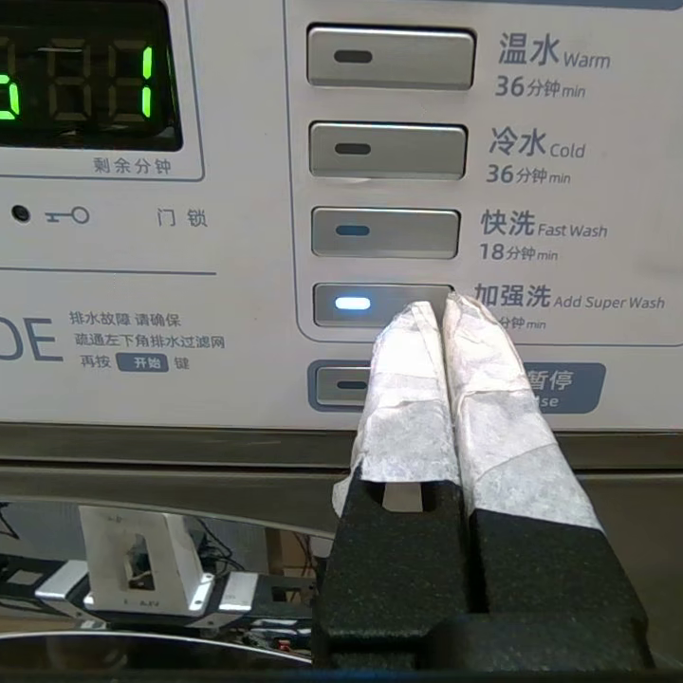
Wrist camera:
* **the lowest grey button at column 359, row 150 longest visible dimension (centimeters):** 3
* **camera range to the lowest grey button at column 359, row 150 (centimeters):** 12
